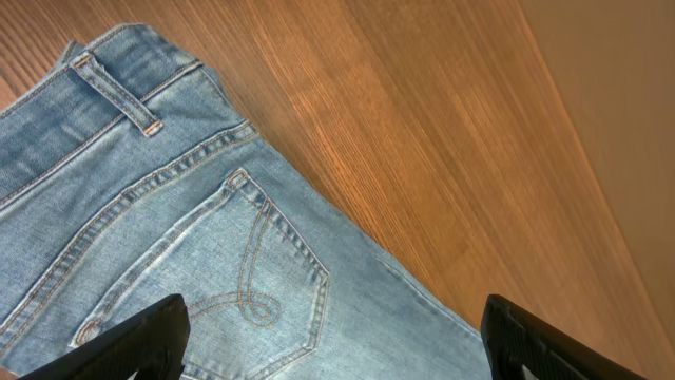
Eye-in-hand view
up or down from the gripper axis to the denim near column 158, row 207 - Down.
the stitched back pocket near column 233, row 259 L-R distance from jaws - Left 3.2 inches.
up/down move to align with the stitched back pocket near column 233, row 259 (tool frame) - Down 3.8 inches.
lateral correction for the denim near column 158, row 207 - Left 5.2 inches.
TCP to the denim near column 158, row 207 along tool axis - 5.9 inches.
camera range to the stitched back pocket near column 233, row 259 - 10.7 inches.
